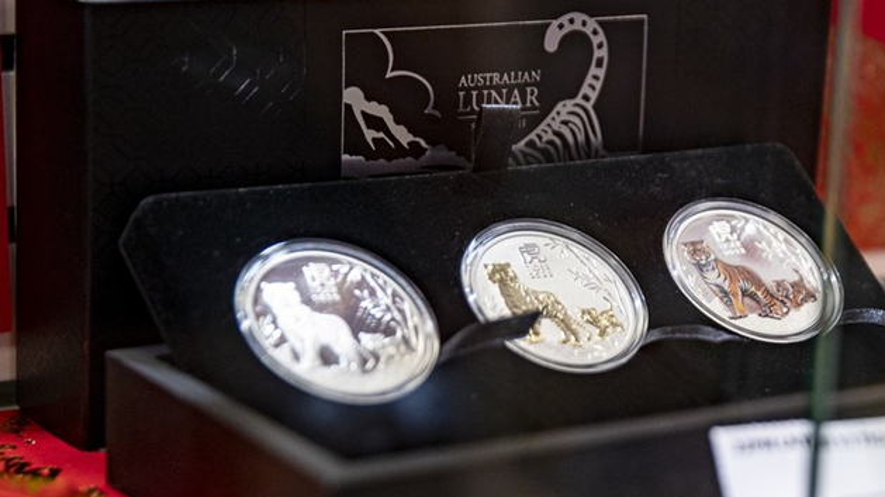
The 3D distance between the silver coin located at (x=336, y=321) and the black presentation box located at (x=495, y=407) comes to 2 in.
